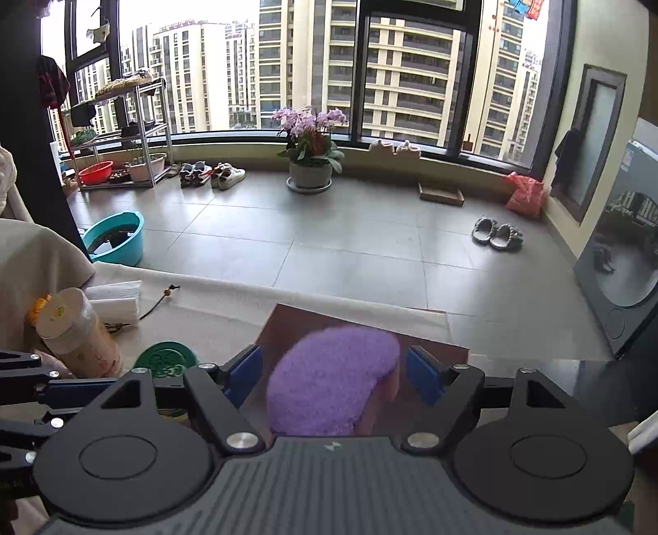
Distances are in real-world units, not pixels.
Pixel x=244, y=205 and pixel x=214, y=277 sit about 0.60 m from each other.
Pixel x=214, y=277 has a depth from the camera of 1.22 m.
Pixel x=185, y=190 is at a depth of 1.82 m.
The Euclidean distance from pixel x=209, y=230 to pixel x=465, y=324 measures 1.27 m.
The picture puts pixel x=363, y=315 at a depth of 0.38 m.
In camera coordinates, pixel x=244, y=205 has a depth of 1.66 m.
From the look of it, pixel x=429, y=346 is 0.27 m from the camera.
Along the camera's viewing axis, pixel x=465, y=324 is 1.07 m out.
